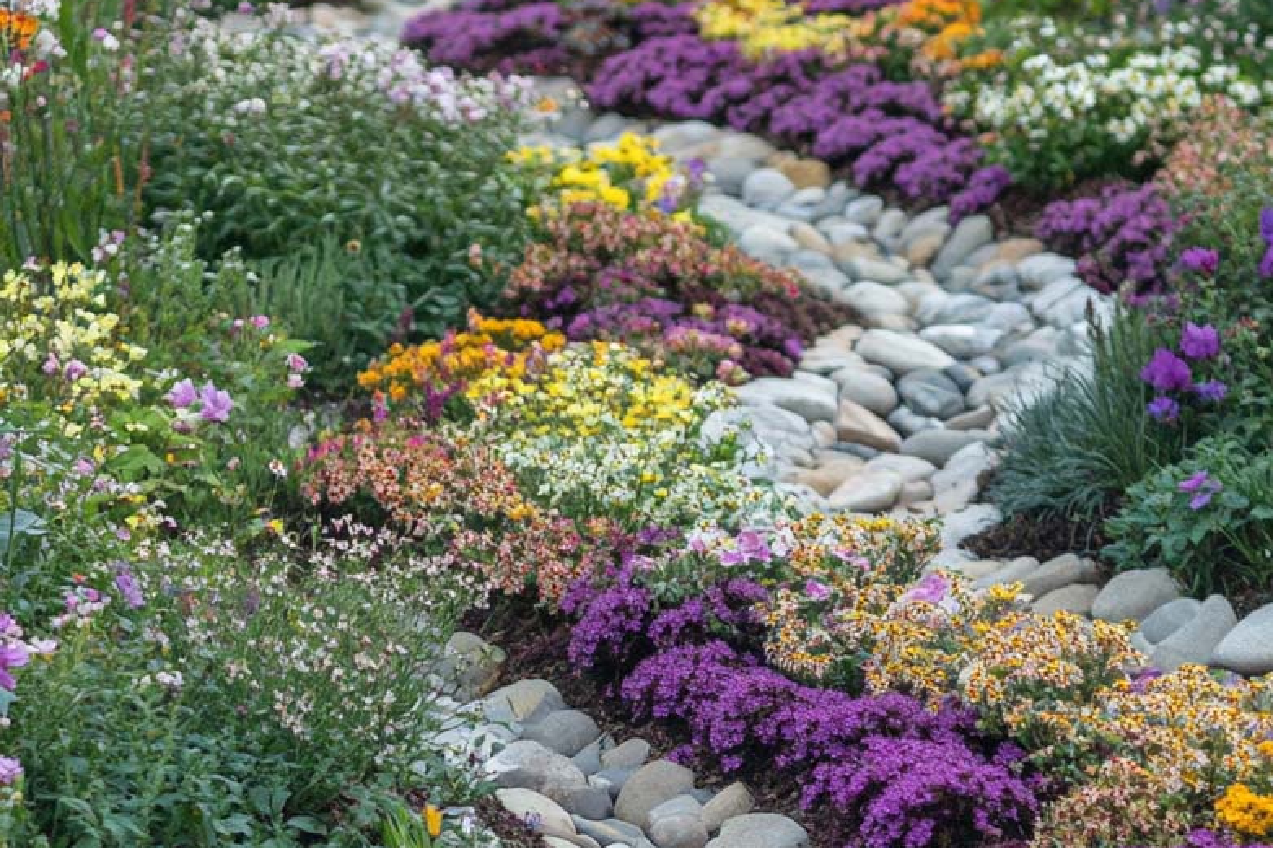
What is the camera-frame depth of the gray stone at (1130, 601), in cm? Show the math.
Opposite edges: (1094, 620), (1166, 570)
Physical span across the view ~ 21.7 cm
Span in the image = sqrt((1166 - 1094)**2 + (620 - 570)**2) = 88 px
Focal length ~ 2090 px
Distance from the camera = focal length * physical span / span in the image = 2090 * 21.7 / 88 = 515.4 cm
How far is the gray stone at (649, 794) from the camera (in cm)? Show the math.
Opposite edges: (617, 819), (683, 766)
Physical span across the view ~ 19.0 cm
Span in the image = sqrt((683 - 617)**2 + (819 - 766)**2) = 85 px
Distance from the camera = focal length * physical span / span in the image = 2090 * 19.0 / 85 = 467.2 cm
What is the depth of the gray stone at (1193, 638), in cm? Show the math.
Opposite edges: (1161, 669), (1231, 605)
Physical span across the view ~ 22.6 cm
Span in the image = sqrt((1231 - 1161)**2 + (669 - 605)**2) = 95 px
Distance from the camera = focal length * physical span / span in the image = 2090 * 22.6 / 95 = 497.2 cm
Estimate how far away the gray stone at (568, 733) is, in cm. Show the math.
Opposite edges: (544, 747), (588, 715)
Physical span across the view ~ 12.9 cm
Span in the image = sqrt((588 - 544)**2 + (747 - 715)**2) = 54 px
Distance from the camera = focal length * physical span / span in the image = 2090 * 12.9 / 54 = 499.3 cm
